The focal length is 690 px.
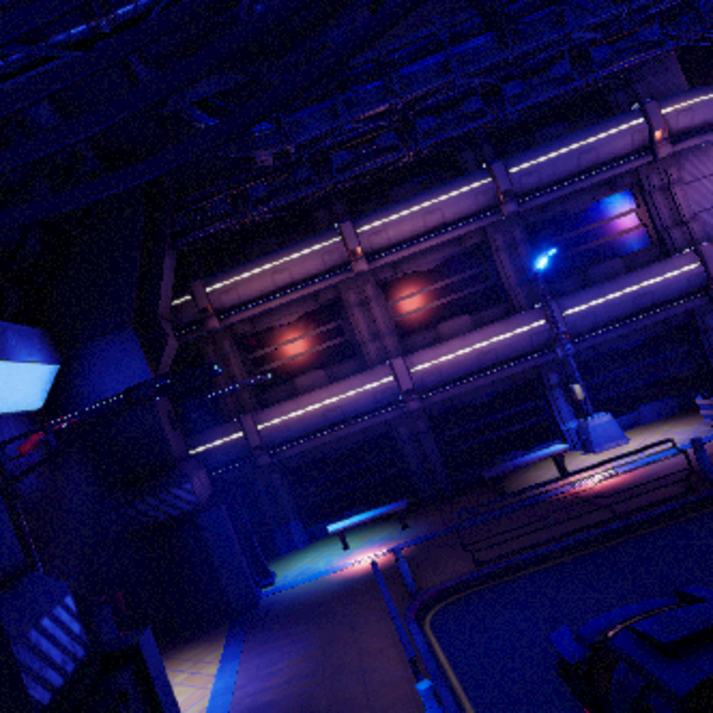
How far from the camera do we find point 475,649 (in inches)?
476

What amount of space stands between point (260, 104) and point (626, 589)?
1177 centimetres

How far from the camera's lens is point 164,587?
57.2ft

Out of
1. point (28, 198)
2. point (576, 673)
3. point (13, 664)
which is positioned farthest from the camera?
point (28, 198)

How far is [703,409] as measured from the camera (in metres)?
20.8

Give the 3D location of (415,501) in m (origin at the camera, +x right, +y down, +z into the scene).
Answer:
(1.76, 4.80, 23.05)

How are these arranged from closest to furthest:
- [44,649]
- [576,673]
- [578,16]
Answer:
[44,649], [576,673], [578,16]

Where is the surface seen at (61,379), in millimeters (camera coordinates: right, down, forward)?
(-8166, 624, 17813)

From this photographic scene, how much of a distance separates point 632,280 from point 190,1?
69.7ft

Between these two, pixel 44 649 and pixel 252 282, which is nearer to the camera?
pixel 44 649

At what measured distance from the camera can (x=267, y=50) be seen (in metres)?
14.2

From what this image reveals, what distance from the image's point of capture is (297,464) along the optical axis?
75.0ft

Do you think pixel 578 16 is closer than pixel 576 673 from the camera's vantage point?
No

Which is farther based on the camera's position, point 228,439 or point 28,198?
point 228,439

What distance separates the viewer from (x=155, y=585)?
685 inches

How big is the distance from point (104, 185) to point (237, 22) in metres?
11.3

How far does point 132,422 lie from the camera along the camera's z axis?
1835cm

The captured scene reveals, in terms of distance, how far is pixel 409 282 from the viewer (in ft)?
77.2

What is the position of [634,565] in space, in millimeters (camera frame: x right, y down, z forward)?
(4966, 3896, 13603)

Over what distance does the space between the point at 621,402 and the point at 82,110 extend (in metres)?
18.5

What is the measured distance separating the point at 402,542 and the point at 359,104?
446 inches

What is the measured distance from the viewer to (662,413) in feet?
77.8

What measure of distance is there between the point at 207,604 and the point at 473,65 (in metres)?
14.4
